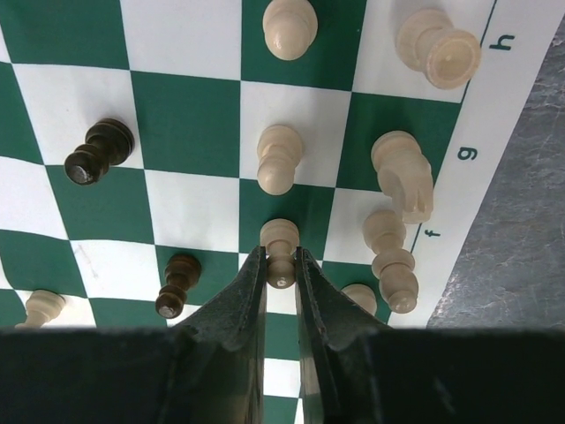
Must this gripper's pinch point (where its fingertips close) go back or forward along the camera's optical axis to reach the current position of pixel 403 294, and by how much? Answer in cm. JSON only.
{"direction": "back", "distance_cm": 2.8}

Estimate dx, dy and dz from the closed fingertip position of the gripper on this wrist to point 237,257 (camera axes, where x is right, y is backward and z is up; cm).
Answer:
(-2.0, -1.9, -0.2)

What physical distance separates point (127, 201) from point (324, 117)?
0.09 meters

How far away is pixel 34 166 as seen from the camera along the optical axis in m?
0.15

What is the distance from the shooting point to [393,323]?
0.19 meters

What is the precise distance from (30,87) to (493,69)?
154 millimetres

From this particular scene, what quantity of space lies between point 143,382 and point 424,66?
0.315 feet

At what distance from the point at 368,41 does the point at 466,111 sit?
1.64 inches

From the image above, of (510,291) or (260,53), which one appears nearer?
(260,53)

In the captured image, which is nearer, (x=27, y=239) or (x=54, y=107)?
(x=54, y=107)

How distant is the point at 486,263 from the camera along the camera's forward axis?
0.17 meters

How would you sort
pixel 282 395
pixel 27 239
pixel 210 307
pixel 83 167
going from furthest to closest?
pixel 282 395, pixel 27 239, pixel 83 167, pixel 210 307

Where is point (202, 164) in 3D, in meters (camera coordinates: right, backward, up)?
(-0.030, -0.144, 0.018)

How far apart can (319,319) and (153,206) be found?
3.93 inches

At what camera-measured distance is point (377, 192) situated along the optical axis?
14.7cm

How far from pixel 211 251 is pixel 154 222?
27 millimetres

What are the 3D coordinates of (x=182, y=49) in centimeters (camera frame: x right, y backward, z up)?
(-3.2, -12.2, 5.2)

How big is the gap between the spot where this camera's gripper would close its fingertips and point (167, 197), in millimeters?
52

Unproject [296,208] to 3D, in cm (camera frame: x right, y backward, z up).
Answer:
(0.6, -15.3, 0.2)

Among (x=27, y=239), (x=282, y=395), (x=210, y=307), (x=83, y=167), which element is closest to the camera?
(x=210, y=307)

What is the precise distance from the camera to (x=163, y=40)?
0.12 meters

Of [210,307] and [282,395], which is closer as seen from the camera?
[210,307]

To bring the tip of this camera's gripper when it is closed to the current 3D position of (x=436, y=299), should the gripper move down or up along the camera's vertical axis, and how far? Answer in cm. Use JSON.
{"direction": "down", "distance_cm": 2.3}

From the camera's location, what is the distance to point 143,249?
169 millimetres

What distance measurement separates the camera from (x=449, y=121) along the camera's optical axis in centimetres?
13.0

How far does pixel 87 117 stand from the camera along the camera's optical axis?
136 millimetres

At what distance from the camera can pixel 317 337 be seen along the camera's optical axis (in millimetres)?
69
